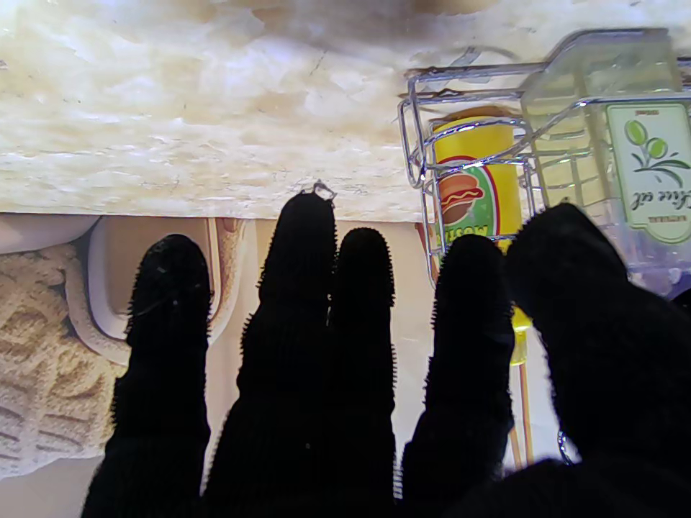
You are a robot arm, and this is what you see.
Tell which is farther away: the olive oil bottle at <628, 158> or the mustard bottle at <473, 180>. the mustard bottle
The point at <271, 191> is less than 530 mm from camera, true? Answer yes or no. yes
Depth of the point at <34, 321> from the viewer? 304 mm
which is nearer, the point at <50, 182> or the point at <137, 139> the point at <137, 139>
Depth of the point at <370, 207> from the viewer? 412 mm
